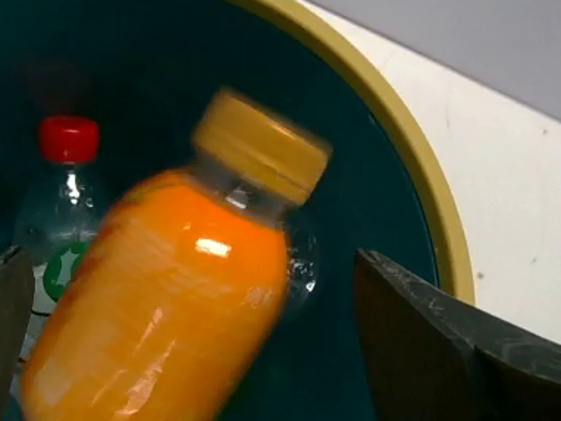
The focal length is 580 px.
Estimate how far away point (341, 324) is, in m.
0.27
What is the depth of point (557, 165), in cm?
63.8
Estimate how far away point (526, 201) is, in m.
0.61
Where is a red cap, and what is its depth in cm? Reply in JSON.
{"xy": [66, 141], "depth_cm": 30.1}
